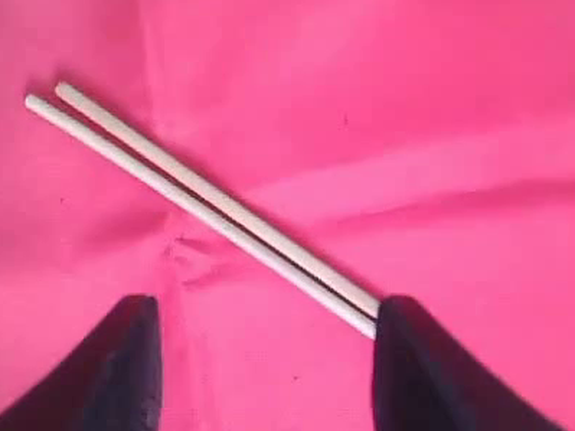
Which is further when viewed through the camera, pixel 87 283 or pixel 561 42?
pixel 561 42

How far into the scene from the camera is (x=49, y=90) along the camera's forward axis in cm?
31.1

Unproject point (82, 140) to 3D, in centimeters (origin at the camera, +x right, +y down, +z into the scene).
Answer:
(-9.0, -3.3, 30.8)

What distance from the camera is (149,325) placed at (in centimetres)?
10.6

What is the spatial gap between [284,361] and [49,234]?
4.50 inches

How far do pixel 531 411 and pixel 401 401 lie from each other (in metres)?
0.02

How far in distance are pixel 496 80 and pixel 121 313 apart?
0.862 ft

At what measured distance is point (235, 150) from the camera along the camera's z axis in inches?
12.43

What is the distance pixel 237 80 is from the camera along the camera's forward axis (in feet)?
1.05

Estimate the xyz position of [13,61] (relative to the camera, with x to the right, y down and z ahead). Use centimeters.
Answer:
(-12.3, -6.9, 31.1)

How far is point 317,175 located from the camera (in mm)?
317

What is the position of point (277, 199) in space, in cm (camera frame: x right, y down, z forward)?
(-0.4, -0.7, 31.5)

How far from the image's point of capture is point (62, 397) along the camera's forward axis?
0.09 m

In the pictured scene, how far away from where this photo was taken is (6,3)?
313 millimetres

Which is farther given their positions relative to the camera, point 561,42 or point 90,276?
point 561,42

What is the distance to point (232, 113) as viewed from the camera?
317mm

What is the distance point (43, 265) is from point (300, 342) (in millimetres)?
114

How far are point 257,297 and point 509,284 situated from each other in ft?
0.36

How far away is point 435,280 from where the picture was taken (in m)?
0.32

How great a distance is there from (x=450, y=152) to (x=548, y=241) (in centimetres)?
5.7
